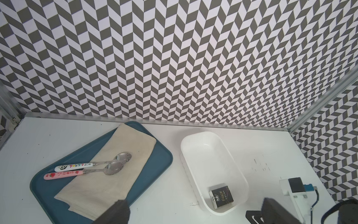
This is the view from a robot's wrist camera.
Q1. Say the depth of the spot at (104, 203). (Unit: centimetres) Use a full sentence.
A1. The distance from the camera to the spot at (104, 203) is 35.8 cm.

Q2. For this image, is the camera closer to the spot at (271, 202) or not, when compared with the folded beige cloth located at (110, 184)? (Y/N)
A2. Y

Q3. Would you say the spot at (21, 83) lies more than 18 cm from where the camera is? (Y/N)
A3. Y

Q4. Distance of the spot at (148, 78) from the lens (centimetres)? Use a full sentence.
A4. The depth of the spot at (148, 78) is 45.9 cm.

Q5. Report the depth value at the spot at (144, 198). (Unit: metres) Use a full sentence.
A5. The spot at (144, 198) sits 0.394 m from the camera.

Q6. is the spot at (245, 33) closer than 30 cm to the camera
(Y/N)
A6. N

